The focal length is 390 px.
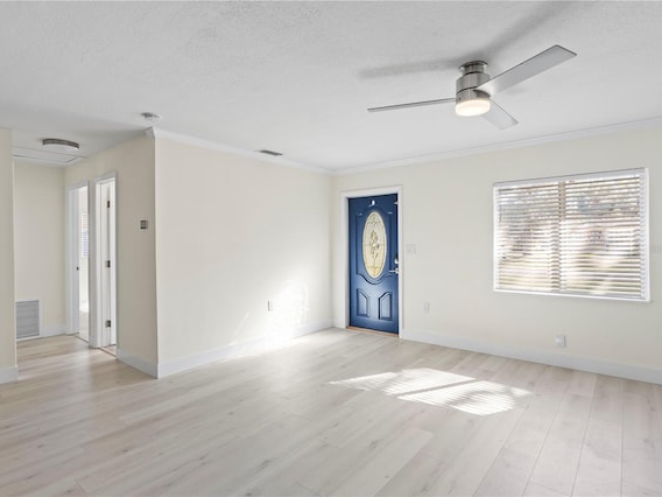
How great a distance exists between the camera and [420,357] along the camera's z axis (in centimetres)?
449

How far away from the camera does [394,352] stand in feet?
15.3

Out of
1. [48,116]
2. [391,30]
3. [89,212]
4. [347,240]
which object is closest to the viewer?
[391,30]

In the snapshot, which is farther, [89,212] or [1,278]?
[89,212]

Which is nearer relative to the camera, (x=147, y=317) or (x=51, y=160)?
(x=147, y=317)

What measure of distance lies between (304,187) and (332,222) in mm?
793

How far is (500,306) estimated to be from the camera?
14.9 feet

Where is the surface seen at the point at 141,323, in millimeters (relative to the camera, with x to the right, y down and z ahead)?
(-1976, 783, 3972)

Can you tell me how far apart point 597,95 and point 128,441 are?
422 centimetres

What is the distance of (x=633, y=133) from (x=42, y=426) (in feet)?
18.4

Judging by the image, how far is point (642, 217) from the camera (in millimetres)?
3737

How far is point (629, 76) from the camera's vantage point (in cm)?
269

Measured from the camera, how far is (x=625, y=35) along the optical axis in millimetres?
2150

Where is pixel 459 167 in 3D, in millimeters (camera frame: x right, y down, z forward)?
(1580, -997, 4817)

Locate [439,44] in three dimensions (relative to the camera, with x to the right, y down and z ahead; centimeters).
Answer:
(61, -115, 220)

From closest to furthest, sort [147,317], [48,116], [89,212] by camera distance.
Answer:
[48,116] < [147,317] < [89,212]

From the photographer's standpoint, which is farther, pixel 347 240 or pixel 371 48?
pixel 347 240

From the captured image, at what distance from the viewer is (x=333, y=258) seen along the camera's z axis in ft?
19.9

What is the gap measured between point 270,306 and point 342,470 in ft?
9.57

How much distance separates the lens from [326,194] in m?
6.03

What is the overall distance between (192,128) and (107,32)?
1.74 metres

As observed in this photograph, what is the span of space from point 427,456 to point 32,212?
19.0 feet

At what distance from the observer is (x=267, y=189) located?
498cm
